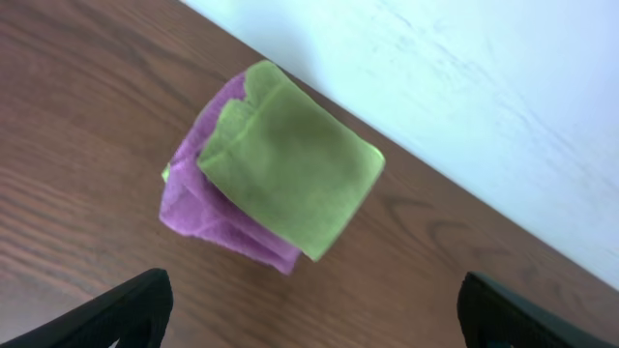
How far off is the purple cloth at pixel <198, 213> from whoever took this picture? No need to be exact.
30 centimetres
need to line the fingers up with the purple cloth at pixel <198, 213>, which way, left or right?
left
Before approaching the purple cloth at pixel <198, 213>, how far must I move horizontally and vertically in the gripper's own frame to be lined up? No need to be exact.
left: 11 centimetres / down: 9 centimetres
